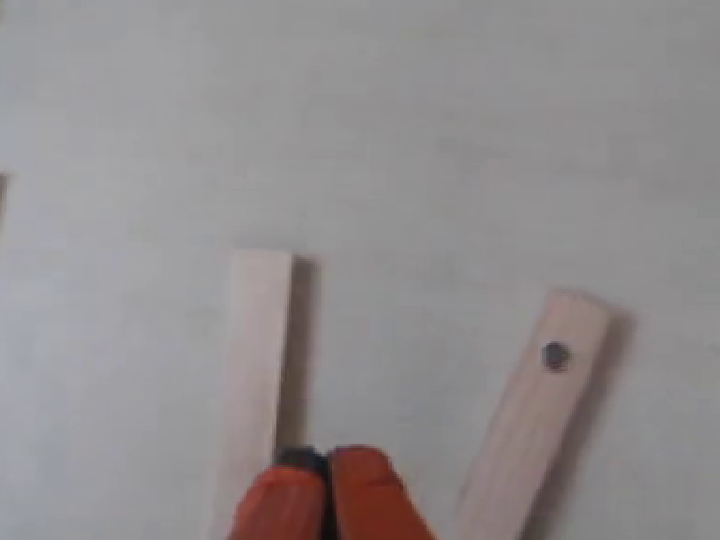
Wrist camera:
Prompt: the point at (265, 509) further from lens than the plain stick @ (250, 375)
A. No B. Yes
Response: A

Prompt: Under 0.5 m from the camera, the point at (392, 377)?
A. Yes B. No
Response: A

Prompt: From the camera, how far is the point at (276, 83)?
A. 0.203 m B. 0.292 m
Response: B

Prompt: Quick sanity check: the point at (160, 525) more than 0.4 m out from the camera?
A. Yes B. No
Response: B

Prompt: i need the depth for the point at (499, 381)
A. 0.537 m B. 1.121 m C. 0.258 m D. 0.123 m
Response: C

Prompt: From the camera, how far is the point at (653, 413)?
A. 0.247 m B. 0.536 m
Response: A

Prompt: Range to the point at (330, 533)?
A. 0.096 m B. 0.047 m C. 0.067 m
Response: A

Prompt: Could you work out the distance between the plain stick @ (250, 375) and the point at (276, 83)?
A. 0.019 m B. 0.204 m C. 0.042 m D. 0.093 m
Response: D

